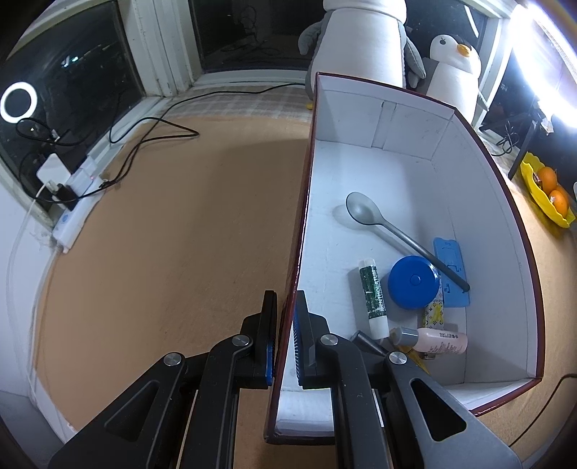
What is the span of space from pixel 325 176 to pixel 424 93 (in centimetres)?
28.5

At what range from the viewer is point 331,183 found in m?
0.249

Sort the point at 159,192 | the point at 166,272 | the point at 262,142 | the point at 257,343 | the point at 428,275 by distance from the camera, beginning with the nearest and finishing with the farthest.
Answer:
the point at 257,343
the point at 428,275
the point at 166,272
the point at 159,192
the point at 262,142

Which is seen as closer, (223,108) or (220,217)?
(220,217)

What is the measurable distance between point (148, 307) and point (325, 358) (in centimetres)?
18.8

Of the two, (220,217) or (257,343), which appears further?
(220,217)

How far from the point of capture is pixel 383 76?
25.1cm

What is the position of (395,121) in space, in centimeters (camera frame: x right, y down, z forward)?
(14.8, -15.7, 23.8)

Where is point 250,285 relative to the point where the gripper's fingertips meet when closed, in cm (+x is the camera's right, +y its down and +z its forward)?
(-3.0, 0.6, 6.6)

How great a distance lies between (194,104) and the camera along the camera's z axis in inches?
15.05

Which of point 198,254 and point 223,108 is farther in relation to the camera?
point 223,108

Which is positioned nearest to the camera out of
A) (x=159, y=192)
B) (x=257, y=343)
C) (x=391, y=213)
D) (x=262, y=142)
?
(x=257, y=343)

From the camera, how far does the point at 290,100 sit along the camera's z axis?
0.361m

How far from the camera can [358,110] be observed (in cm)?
23.8

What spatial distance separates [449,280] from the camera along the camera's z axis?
0.587 feet

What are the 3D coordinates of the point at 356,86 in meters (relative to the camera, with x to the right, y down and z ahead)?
(0.086, -0.182, 0.208)

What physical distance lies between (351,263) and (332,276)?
23 mm

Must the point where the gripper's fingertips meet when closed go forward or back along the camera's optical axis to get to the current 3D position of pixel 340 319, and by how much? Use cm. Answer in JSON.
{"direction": "forward", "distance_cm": 4.6}

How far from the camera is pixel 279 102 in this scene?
35.9 cm

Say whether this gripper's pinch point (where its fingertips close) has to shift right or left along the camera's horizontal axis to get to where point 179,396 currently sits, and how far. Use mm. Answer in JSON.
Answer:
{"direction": "left", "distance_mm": 35}

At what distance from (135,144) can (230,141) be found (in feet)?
0.677

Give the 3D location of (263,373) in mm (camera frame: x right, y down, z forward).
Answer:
(-7, 48, 69)

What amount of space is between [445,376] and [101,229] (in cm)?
44.4

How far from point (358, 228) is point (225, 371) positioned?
0.628 ft

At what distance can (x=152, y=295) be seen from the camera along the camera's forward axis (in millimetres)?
190

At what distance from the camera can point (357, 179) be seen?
0.252 metres

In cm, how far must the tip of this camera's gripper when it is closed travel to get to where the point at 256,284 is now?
7.0
